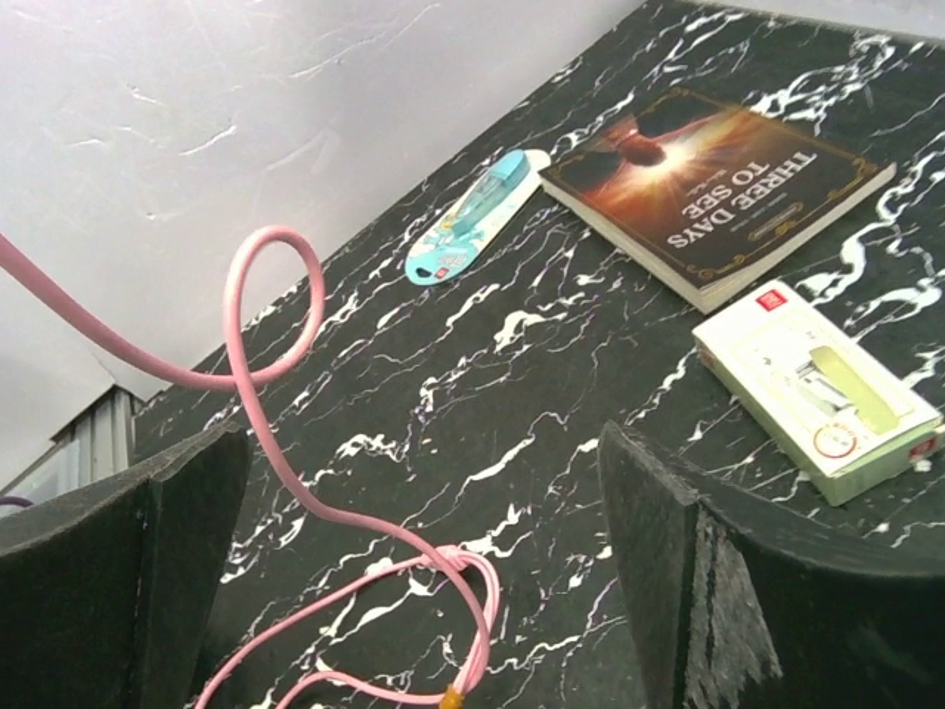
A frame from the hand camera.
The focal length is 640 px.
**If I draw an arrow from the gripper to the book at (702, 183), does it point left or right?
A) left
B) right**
B

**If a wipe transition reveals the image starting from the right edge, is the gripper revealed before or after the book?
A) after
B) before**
A

